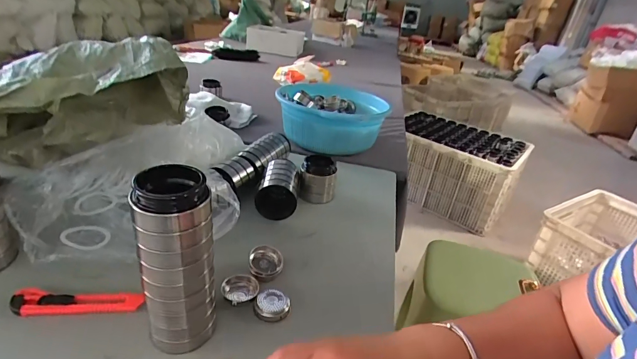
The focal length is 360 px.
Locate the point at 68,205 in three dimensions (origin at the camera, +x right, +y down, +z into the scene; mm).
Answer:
(-405, 42, 583)

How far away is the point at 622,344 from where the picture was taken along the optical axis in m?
0.253

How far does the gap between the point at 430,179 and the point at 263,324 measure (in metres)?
1.750

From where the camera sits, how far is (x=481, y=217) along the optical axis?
6.268 feet

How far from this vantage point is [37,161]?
24.27 inches

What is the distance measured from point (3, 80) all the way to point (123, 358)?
455 millimetres

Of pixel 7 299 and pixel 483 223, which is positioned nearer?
pixel 7 299

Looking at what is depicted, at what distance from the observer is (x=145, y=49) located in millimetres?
508

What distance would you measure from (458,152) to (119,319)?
5.969 feet

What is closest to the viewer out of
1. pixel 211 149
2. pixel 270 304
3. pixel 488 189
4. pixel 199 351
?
pixel 199 351

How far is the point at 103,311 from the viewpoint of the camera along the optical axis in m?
0.405

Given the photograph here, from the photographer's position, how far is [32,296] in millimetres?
408

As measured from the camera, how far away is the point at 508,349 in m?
0.318

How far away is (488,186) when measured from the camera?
72.58 inches

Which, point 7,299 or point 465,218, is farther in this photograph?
point 465,218

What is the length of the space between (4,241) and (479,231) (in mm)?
1960

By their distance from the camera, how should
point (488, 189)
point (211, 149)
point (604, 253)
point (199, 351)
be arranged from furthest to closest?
1. point (488, 189)
2. point (604, 253)
3. point (211, 149)
4. point (199, 351)

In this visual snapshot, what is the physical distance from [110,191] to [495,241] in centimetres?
185.6

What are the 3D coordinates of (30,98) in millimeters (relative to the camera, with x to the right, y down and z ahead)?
(-321, -90, 401)

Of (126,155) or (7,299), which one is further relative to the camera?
(126,155)

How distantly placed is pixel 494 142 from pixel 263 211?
5.879 ft

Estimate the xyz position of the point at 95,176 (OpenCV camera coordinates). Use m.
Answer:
(-0.372, -0.005, 0.600)

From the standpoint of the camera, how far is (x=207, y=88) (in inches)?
45.92
